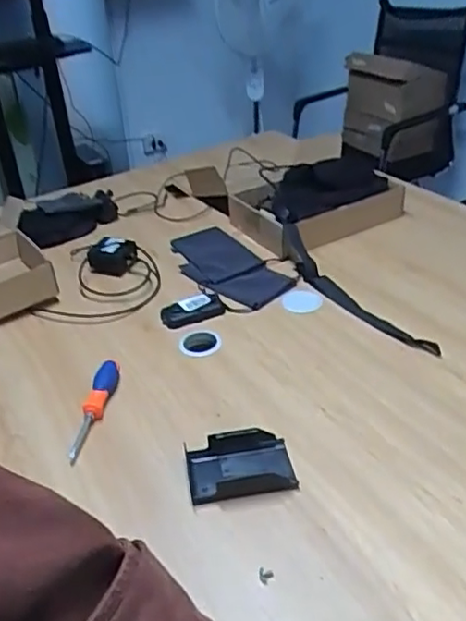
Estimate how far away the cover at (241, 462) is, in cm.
75.2
